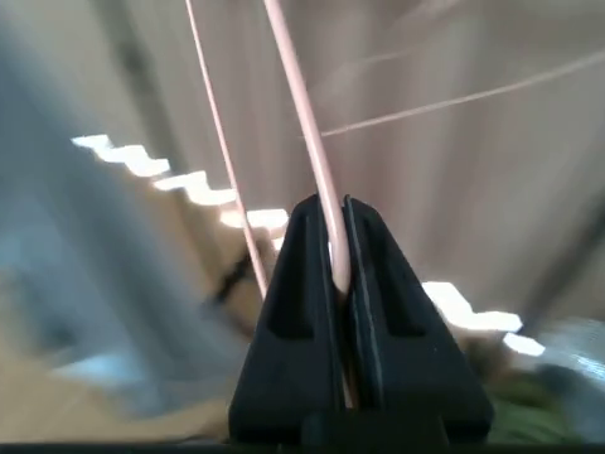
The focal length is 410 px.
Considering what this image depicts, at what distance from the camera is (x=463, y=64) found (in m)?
0.67

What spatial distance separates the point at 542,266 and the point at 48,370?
1411mm

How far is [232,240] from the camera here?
1.43 m

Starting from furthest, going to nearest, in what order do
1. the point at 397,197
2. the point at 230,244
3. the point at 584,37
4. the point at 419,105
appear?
the point at 230,244 > the point at 397,197 > the point at 419,105 > the point at 584,37

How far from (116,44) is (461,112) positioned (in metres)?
0.89

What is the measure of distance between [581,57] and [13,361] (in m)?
1.62

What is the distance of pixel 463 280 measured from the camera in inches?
44.23

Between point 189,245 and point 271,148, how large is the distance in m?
0.55

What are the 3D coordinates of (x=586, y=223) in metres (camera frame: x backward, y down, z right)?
(-0.803, -0.006, 0.573)

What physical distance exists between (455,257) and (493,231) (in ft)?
0.53

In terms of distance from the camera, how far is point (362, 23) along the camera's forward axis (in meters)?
0.70

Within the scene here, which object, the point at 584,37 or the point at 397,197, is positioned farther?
the point at 397,197

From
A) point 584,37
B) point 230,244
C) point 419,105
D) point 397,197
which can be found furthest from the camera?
point 230,244

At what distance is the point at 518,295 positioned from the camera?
3.487ft

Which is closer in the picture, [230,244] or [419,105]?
[419,105]

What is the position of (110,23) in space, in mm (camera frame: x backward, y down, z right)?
(-1005, -508, -478)

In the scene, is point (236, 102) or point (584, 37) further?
point (236, 102)

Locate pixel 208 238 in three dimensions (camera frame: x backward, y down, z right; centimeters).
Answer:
(-144.3, 4.2, -33.0)

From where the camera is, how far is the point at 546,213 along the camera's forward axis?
0.83 metres

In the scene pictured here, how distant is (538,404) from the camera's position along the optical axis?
0.53 m

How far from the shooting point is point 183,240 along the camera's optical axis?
1.45m

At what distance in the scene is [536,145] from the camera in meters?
0.72

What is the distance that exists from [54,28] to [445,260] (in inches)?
49.97
